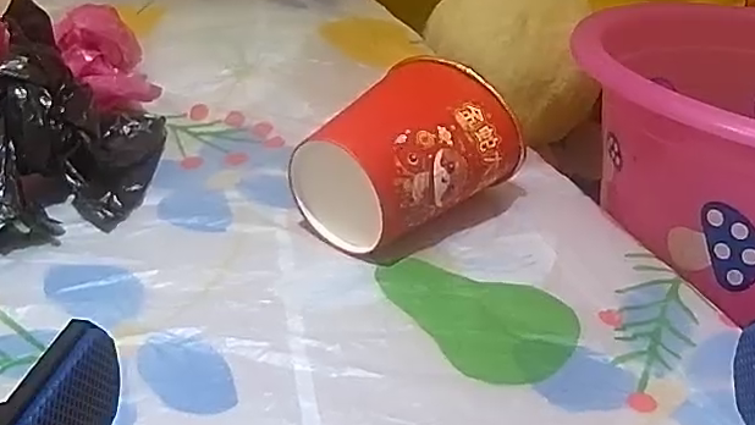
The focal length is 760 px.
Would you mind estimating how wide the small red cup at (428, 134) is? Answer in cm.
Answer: 6.1
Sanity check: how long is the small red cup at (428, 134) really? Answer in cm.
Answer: 9.9
